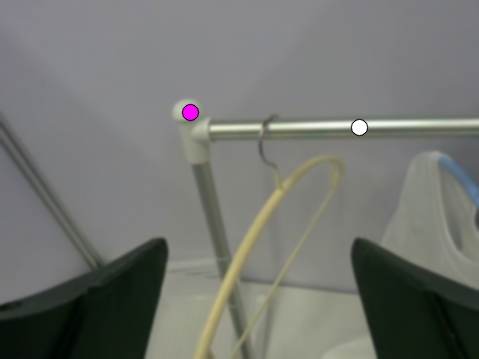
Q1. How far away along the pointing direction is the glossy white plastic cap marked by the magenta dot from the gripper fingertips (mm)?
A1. 180 millimeters.

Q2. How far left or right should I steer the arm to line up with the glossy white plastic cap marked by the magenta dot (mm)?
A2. 65 millimeters left.

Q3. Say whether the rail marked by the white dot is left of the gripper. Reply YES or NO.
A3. NO.

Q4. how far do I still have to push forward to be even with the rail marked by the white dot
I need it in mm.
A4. 144 millimeters.

